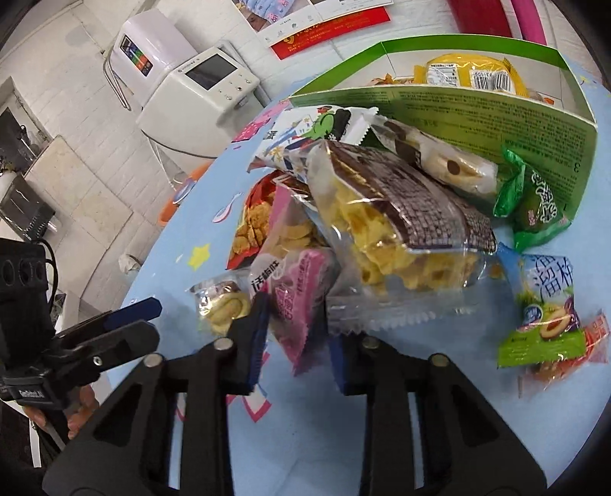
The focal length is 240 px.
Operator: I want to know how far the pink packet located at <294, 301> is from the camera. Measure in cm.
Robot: 9.8
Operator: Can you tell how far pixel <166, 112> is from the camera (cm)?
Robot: 61.4
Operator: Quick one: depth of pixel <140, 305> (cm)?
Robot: 16.6
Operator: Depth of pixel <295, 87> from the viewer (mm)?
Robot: 584
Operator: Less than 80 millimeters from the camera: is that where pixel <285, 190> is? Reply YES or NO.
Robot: NO.
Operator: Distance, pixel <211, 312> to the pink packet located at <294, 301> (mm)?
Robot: 73
